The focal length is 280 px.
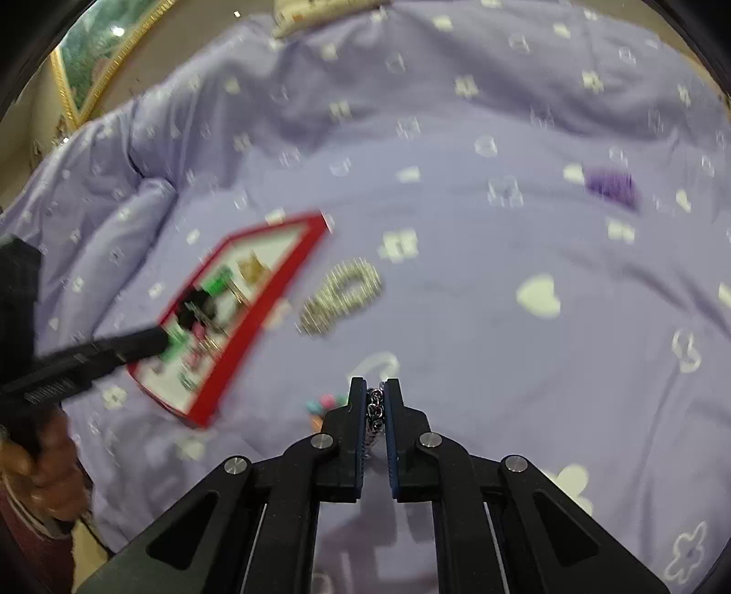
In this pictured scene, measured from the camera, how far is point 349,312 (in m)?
0.240

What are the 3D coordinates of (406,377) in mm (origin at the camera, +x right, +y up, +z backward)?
(23, -42, -182)

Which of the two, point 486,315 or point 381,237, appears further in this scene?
point 381,237

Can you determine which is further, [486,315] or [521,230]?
[521,230]

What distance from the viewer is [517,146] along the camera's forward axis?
33.4cm

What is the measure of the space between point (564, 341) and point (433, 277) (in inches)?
4.77

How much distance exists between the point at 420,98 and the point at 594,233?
0.397 m

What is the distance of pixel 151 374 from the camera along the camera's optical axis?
0.289 metres

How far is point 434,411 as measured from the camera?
0.525ft

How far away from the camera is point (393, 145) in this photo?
0.422 metres

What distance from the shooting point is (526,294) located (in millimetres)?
196

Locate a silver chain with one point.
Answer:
(376, 411)

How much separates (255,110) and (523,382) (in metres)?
0.664

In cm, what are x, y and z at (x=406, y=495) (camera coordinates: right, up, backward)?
(0.9, -4.8, -6.3)

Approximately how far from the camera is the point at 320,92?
42.7 cm

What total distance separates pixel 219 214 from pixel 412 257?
1.625ft

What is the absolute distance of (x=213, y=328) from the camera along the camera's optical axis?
0.945 ft
